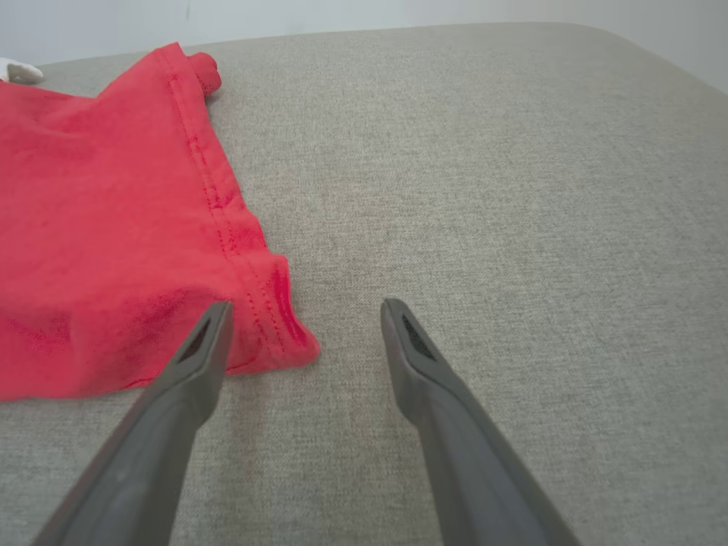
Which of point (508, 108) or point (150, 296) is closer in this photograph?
point (150, 296)

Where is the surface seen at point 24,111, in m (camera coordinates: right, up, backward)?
(-0.181, 0.088, -0.179)

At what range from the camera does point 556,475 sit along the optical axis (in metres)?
0.109

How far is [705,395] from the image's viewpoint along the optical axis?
12.4 centimetres

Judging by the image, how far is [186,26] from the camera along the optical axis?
1.723 ft

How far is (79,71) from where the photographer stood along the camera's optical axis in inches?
11.75

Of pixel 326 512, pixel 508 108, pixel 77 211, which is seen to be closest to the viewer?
pixel 326 512

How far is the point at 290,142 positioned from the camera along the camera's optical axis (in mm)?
208

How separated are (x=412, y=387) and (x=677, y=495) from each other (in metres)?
0.093

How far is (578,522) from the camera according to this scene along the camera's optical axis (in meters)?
0.101

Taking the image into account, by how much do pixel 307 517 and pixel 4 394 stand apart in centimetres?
11.7

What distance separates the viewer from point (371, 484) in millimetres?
104

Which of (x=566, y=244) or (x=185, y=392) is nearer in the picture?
(x=185, y=392)

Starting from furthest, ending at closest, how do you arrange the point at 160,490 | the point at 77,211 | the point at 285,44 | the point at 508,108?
the point at 285,44, the point at 508,108, the point at 77,211, the point at 160,490

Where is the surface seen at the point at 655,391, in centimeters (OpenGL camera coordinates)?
(9.4, -3.9, -12.4)

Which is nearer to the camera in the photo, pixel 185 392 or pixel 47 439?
pixel 185 392

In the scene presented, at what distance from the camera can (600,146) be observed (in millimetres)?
212

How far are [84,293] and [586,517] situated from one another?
16.8cm

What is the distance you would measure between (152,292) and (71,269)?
4.0 cm

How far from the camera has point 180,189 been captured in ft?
0.549

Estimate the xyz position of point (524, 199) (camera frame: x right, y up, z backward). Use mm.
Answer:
(73, 33, -181)

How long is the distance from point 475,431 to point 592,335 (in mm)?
90

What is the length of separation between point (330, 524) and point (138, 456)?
0.206 feet
